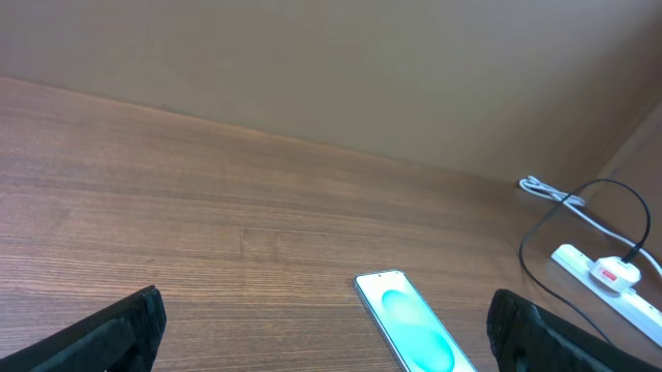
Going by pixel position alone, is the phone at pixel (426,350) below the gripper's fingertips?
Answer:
Yes.
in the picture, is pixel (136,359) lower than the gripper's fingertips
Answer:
Yes.
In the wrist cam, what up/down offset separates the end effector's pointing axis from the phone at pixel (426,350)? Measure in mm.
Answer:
200 down
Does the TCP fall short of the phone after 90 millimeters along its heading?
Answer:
Yes.
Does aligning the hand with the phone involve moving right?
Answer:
Yes.
